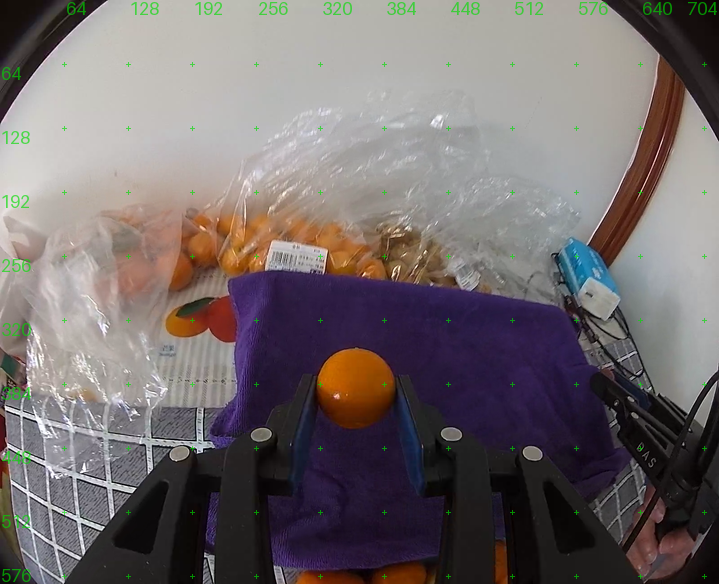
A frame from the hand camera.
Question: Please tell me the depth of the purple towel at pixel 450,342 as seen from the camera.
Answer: approximately 248mm

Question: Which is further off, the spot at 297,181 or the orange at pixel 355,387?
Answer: the spot at 297,181

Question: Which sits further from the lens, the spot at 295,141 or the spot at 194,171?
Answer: the spot at 194,171

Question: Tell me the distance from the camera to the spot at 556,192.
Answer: approximately 345mm

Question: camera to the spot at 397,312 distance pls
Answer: approximately 241mm

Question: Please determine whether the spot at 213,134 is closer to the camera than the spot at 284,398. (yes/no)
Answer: no

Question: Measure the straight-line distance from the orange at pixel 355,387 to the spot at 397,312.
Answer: approximately 148mm

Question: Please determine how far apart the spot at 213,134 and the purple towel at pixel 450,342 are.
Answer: approximately 329mm

